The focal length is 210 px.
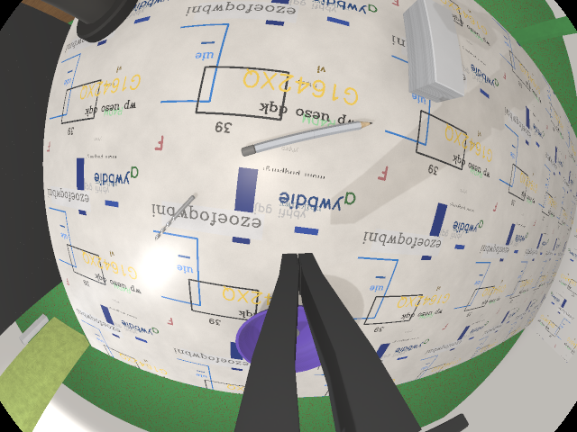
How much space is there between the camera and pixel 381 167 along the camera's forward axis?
0.573 feet

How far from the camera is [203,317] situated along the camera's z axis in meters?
0.21

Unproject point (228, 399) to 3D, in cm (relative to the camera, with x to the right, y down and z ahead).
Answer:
(-47.9, 146.5, 121.4)

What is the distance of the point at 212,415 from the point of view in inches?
52.50

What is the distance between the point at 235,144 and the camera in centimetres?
16.3

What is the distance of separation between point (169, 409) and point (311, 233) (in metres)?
2.64

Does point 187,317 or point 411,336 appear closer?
point 187,317

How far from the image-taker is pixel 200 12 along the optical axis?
0.12 metres

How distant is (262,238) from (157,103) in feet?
0.52

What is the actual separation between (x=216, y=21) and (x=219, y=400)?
2089 mm

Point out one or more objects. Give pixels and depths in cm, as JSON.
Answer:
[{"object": "pencil", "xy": [303, 137], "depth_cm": 15.8}, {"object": "block", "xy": [433, 52], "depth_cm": 10.8}]

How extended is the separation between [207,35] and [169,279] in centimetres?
24.2

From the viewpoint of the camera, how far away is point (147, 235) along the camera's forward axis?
17.9 cm

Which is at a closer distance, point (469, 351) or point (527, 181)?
point (527, 181)

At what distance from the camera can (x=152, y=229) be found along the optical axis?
0.18m

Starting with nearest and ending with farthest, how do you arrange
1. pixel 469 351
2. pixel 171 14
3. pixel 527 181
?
pixel 171 14 < pixel 527 181 < pixel 469 351

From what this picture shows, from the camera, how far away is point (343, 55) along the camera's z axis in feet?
0.48

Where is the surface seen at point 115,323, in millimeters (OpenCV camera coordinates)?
(-253, 158, 212)
